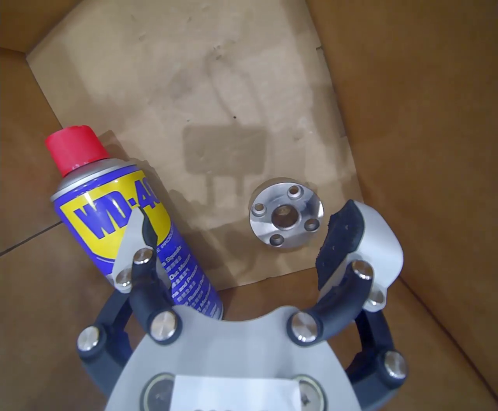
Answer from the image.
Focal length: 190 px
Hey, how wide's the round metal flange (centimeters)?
5.6 centimetres
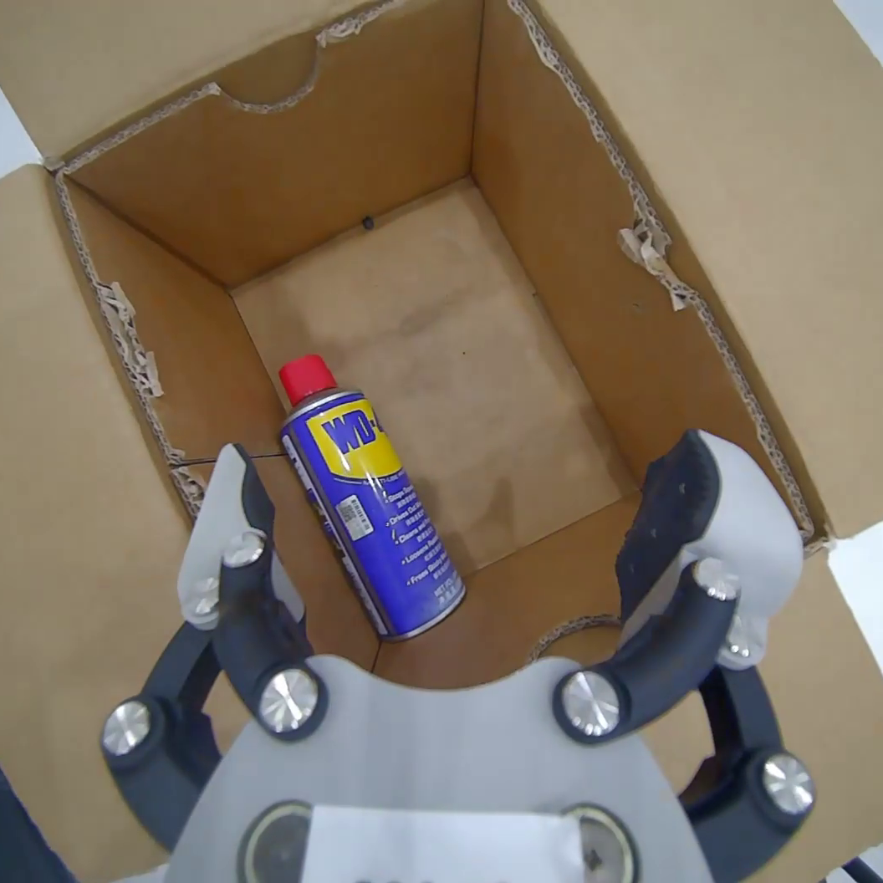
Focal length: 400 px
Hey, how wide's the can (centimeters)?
6.1 centimetres
